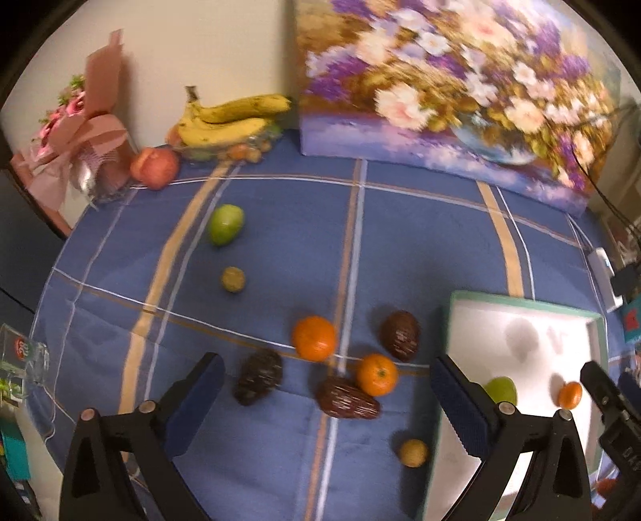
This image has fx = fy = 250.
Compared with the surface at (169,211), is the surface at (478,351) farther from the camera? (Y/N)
N.
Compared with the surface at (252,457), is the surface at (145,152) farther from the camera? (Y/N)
Y.
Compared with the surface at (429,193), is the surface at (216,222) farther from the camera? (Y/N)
N.
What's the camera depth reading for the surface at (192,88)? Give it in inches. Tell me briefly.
Around 11 inches.
